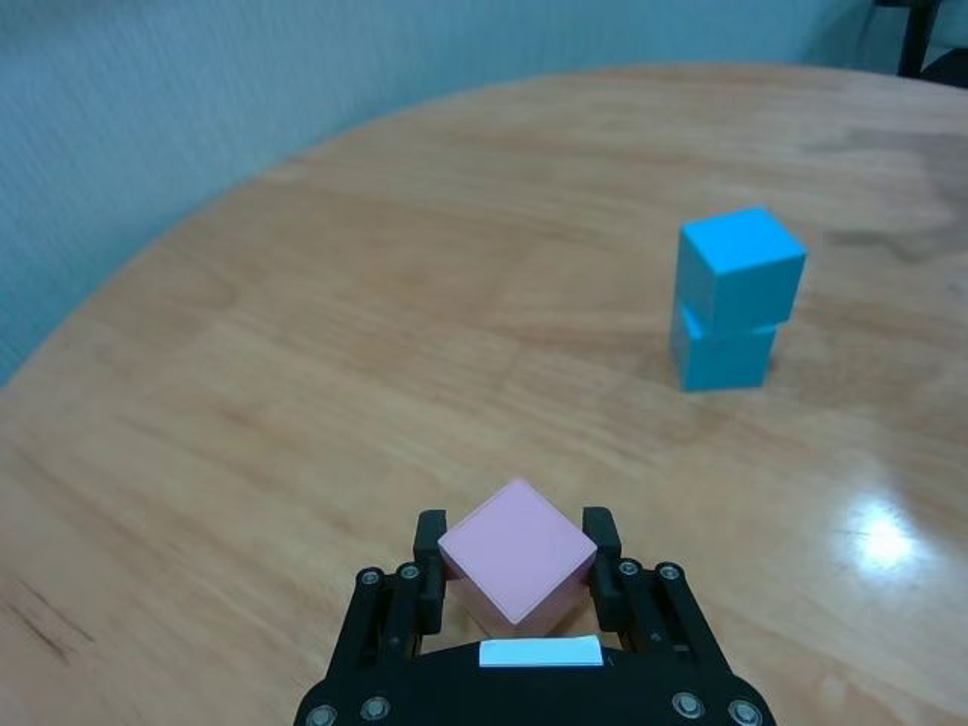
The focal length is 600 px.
To fit around the pale pink cube, the fingers should spread 3.6 cm.
